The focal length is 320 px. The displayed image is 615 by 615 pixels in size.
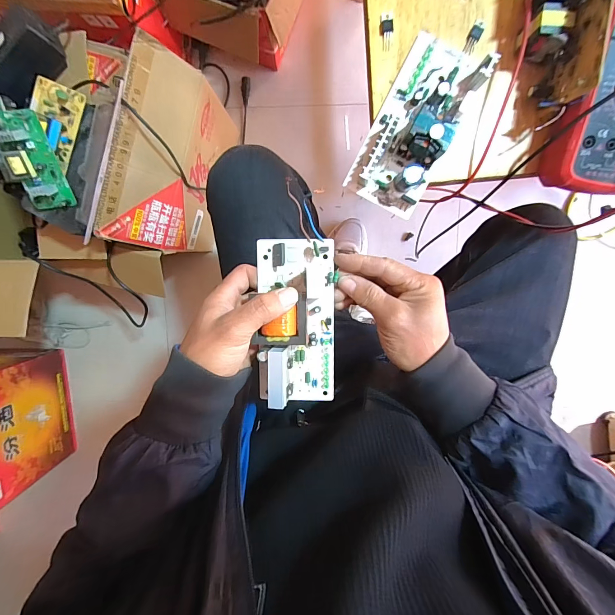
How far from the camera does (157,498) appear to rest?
10.04 inches

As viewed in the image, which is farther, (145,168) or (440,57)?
(145,168)

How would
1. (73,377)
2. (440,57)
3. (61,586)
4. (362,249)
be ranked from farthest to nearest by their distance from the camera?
1. (73,377)
2. (362,249)
3. (440,57)
4. (61,586)

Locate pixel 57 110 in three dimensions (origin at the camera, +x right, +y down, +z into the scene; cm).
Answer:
(-36.5, -28.7, 47.3)

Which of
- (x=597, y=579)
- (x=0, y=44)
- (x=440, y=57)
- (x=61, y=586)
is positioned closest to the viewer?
(x=597, y=579)

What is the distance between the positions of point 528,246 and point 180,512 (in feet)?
1.76

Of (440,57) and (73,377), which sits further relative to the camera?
(73,377)

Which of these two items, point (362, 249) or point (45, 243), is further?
point (362, 249)

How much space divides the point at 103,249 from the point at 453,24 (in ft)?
1.98

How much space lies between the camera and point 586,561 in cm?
20.3

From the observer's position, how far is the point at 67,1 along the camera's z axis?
539mm

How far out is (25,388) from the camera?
82.8 centimetres

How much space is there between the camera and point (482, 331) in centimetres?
43.8

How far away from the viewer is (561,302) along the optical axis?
466 millimetres

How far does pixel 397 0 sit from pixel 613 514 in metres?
0.47

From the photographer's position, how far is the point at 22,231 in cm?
82.9

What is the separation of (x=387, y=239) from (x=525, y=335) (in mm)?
479

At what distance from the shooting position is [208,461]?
27.8 cm

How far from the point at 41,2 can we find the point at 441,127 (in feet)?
2.36

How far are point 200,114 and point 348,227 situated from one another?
0.40 metres

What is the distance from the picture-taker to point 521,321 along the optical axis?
443 millimetres

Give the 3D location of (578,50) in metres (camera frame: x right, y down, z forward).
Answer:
(0.212, -0.201, 0.254)

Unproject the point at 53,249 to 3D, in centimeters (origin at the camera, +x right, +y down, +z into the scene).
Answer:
(-47.4, -10.9, 60.6)
